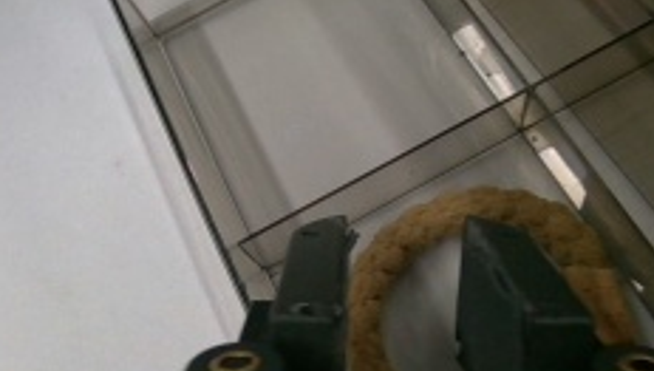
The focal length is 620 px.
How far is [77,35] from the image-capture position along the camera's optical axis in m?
0.17

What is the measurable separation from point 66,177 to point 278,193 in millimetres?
55

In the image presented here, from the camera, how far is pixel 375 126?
145mm

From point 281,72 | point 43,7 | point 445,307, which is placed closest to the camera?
point 445,307

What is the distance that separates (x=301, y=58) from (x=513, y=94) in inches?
2.09

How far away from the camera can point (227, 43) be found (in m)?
0.16

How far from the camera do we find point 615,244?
12.3 centimetres

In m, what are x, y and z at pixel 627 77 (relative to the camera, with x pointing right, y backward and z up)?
(0.066, -0.136, 0.024)

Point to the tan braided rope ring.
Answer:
(375,321)

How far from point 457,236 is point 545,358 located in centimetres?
6.4

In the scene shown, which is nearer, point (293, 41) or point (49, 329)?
point (49, 329)

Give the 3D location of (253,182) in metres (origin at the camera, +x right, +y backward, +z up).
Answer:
(-0.017, -0.145, 0.001)

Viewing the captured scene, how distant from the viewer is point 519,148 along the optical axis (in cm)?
13.6

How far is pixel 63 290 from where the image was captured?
14.2 centimetres

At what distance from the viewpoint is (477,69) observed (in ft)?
0.48

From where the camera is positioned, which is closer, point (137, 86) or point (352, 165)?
point (352, 165)

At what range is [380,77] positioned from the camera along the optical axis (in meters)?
0.15

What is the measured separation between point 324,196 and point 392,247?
0.93 inches
